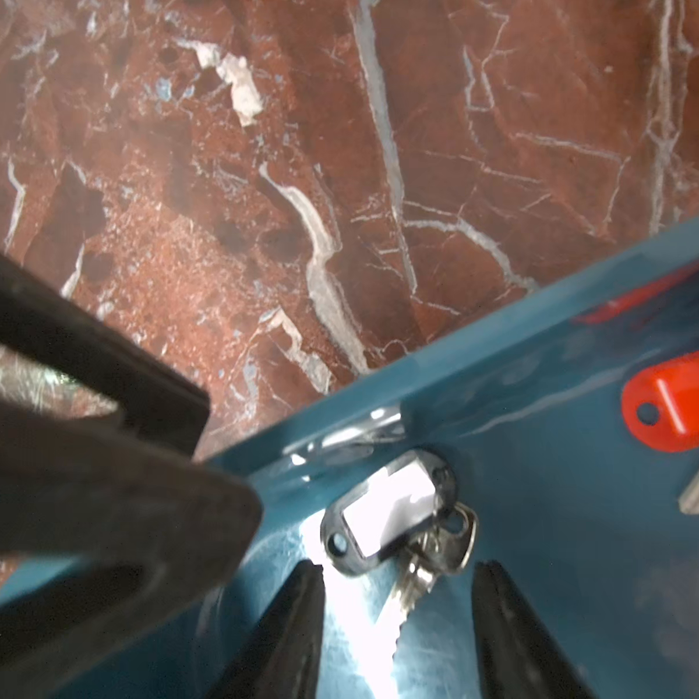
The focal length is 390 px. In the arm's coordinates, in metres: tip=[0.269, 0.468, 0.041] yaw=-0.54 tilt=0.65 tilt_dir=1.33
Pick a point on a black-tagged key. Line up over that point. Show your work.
Black-tagged key: at (389, 514)
Going straight down, the gripper lands at: (414, 547)
Gap right in the image ≈ -0.007 m
Gap up in the image ≈ 0.008 m
Image right, in the arm's axes = (cos(yaw), sin(yaw)) = (cos(-0.54), sin(-0.54)) = (0.858, -0.514)
Image up, in the arm's axes = (-sin(yaw), cos(yaw)) = (0.514, 0.858)
Move = gap right × image right + gap up × image up = -0.007 × (0.858, -0.514) + 0.008 × (0.514, 0.858) = (-0.002, 0.010) m
Goal = tip + move = (0.269, 0.468) + (-0.002, 0.010) = (0.267, 0.478) m
Length of the move = √((-0.002)² + 0.010²) = 0.010 m
Lined up to begin with (within 0.02 m)? 0.010 < 0.02, so yes
